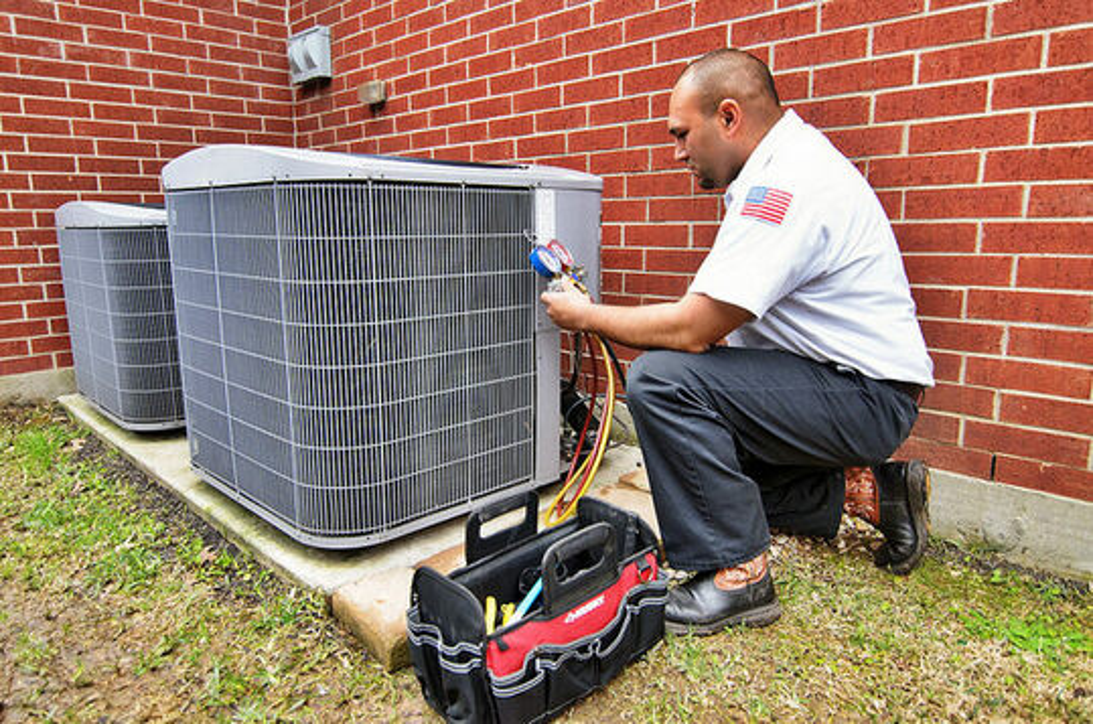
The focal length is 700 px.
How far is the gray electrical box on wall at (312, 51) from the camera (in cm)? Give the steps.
Opposite edges: (309, 27), (309, 82)
Real span ≈ 31.5 cm
Span in pixels = 82 − 27 = 55 px
Distance = focal length × real span ÷ span in pixels = 700 × 31.5 ÷ 55 = 400.9 cm
